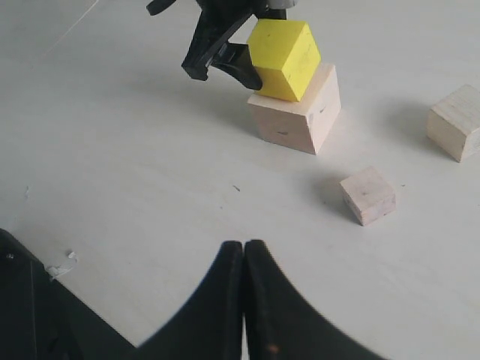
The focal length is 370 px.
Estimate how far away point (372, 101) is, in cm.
48.8
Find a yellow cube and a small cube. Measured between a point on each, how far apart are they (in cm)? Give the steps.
Yellow cube: pixel (283, 50), depth ≈ 38.2 cm
Small cube: pixel (369, 195), depth ≈ 37.8 cm
Gap across the image ≈ 17.2 cm
Depth gap = 38.2 − 37.8 = 0.4 cm
Straight-line distance = √(gap across the image² + depth gap²) = √(17.2² + 0.4²) = 17.2 cm
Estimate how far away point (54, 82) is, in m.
0.786
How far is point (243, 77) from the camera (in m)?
0.404
